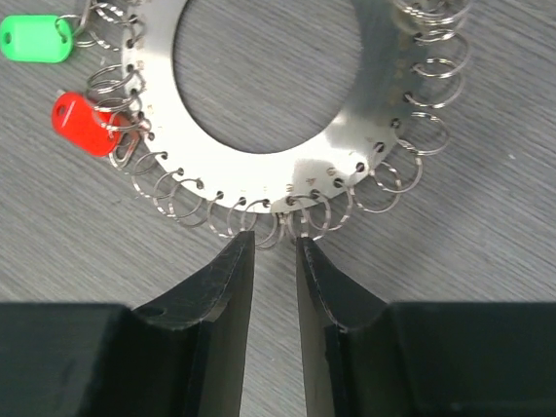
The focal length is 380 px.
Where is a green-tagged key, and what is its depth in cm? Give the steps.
Location: (30, 38)
Edges: (35, 16), (35, 61)
Size in pixels = 61 - 16 = 45 px
True size ≈ 2.2 cm
Depth = focal length × true size / size in pixels = 380 × 2.2 / 45 = 18.6 cm
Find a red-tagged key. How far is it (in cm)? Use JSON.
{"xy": [74, 122], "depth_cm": 18.5}
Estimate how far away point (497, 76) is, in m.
0.151
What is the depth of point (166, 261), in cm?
19.3
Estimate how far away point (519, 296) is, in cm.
15.9
